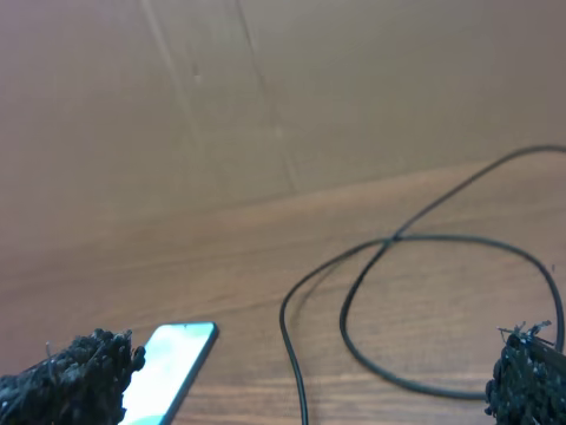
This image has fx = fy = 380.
**Estimate how much forward motion is left before the fingertips come level with the phone.**
216 mm.

**distance left right from fingers to the phone?**
Left by 141 mm.

